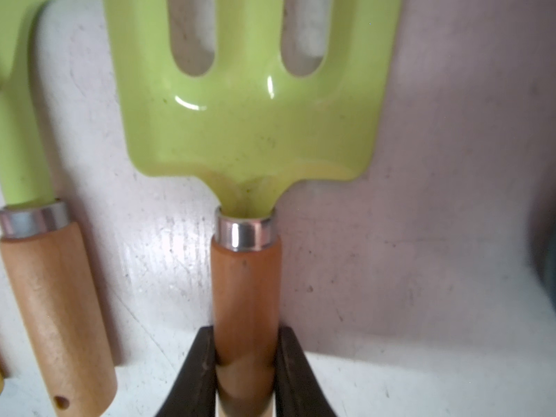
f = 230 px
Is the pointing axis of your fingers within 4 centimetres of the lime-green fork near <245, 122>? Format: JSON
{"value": false}
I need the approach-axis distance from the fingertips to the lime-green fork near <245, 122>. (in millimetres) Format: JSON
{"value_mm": 10}
